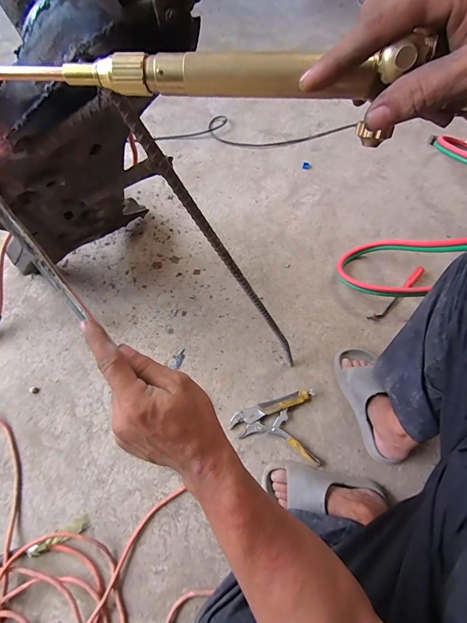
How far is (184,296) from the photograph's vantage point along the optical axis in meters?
0.91

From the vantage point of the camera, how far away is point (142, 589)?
656mm

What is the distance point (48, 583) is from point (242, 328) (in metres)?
0.69

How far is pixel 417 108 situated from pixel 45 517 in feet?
3.18

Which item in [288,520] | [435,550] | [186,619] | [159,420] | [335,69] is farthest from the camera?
[186,619]

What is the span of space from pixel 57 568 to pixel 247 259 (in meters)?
0.87

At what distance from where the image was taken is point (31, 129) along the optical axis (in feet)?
1.00

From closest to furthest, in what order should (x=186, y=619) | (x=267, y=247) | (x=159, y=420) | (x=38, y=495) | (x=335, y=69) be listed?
(x=335, y=69), (x=159, y=420), (x=186, y=619), (x=38, y=495), (x=267, y=247)

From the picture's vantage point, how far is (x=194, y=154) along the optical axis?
1092 millimetres

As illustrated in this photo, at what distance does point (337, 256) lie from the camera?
0.93m

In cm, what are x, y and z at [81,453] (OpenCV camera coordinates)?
(-37.6, 35.0, 77.2)

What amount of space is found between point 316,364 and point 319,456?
0.22 m

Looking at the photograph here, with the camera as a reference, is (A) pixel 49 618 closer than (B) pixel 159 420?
No

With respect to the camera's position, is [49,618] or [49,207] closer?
[49,207]

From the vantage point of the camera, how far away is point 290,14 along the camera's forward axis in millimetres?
1346

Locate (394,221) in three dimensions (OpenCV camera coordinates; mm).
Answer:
(494, -277, 963)

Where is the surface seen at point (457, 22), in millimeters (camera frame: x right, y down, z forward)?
(118, -152, 165)

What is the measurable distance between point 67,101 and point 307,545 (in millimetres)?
473

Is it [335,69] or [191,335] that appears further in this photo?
[191,335]

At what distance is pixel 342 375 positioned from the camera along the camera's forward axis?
0.76 m

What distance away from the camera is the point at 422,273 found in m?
0.86

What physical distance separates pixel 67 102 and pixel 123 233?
2.406 feet

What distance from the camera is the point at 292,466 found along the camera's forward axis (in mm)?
693
